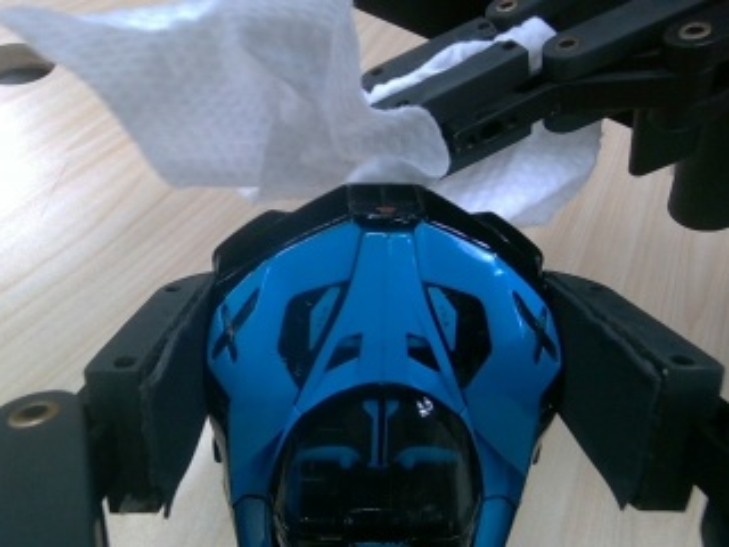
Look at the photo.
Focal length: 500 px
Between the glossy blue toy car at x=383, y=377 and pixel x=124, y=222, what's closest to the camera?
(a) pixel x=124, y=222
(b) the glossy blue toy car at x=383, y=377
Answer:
(b)
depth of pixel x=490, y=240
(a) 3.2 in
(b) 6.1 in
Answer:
(a)
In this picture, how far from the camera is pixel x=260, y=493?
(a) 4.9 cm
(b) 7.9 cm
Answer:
(b)
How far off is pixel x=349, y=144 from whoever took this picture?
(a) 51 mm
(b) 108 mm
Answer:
(b)
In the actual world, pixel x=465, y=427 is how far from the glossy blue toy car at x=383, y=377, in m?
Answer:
0.015 m
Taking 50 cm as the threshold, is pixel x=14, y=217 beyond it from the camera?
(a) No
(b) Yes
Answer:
(a)
